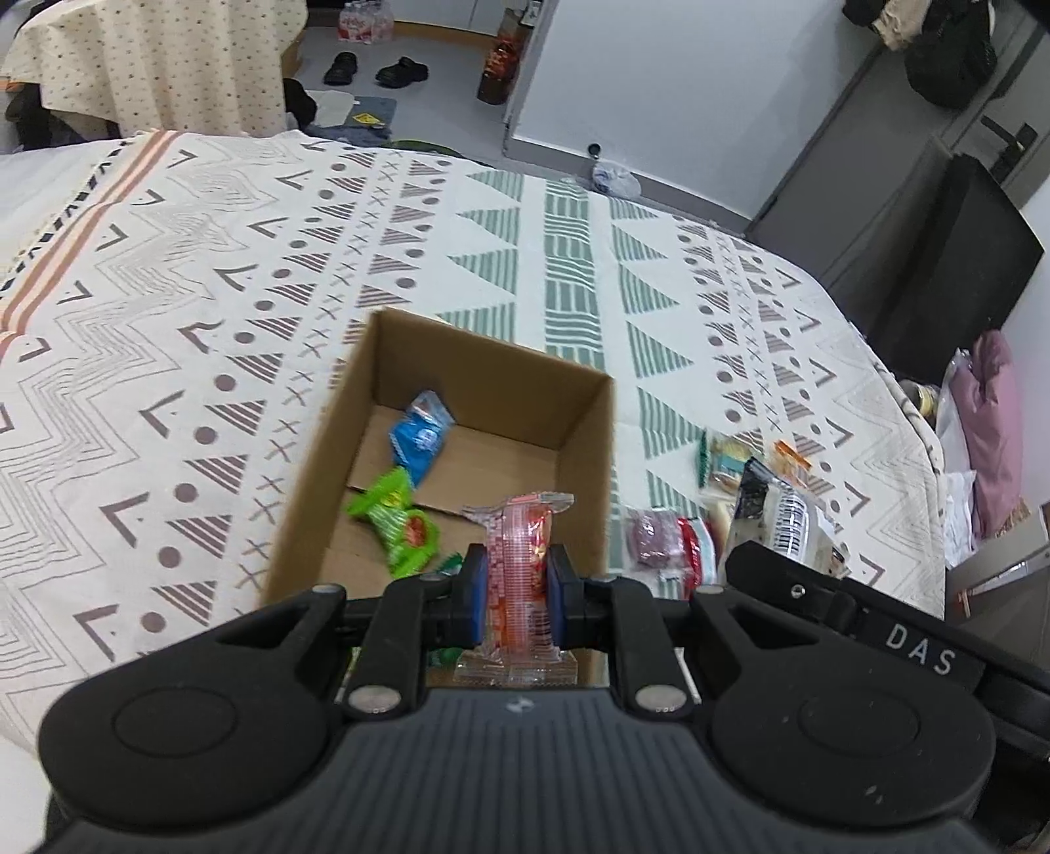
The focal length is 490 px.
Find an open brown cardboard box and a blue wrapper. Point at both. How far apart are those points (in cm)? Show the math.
Open brown cardboard box: at (486, 368), depth ≈ 30.6 cm
Blue wrapper: at (420, 434), depth ≈ 31.1 cm
Offset across the image ≈ 5.9 cm
Depth offset = 31.1 − 30.6 = 0.5 cm
Total distance = √(offset across the image² + depth offset²) = √(5.9² + 0.5²) = 5.9 cm
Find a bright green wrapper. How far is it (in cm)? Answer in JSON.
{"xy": [394, 526], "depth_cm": 28.4}
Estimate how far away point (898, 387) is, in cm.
52.1
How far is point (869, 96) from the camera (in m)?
0.89
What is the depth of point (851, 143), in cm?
100.7
